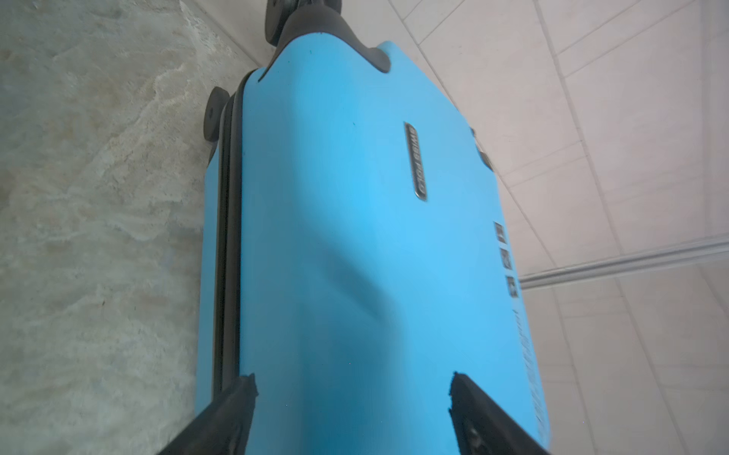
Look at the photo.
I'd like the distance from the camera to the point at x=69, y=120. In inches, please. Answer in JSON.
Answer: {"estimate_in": 8.9}
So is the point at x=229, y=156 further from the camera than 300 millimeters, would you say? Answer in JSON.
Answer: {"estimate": false}
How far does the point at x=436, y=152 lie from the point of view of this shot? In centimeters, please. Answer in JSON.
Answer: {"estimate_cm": 21.6}
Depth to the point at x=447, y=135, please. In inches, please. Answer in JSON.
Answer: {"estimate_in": 9.5}
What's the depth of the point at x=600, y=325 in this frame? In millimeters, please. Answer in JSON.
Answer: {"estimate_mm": 657}
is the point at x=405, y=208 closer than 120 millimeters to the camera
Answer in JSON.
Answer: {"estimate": false}
